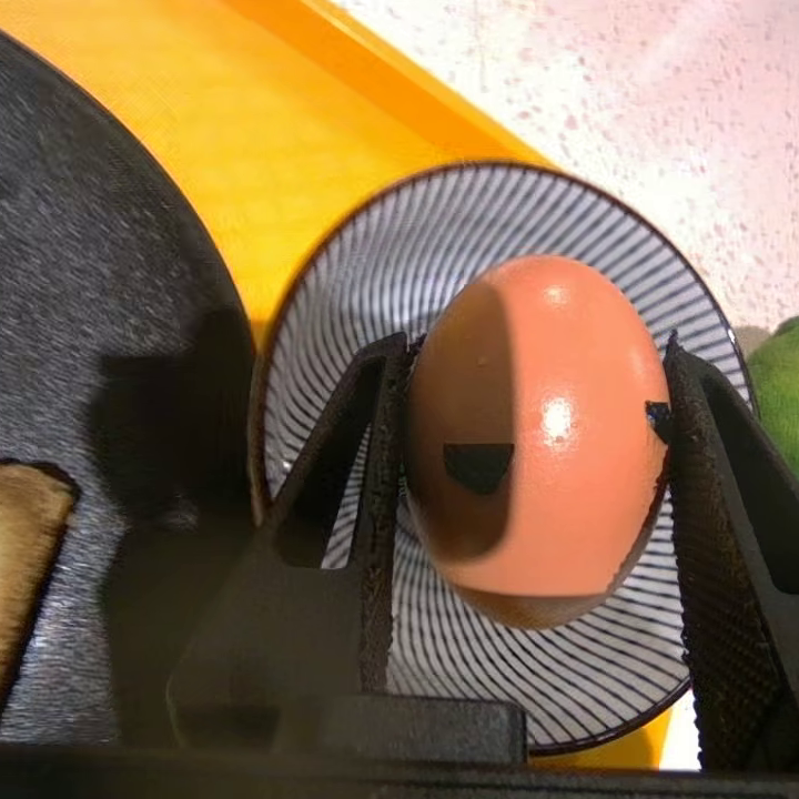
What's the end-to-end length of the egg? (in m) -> That's around 0.055 metres.
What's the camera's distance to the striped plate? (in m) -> 0.145 metres, roughly.
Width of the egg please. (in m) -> 0.036 metres, roughly.
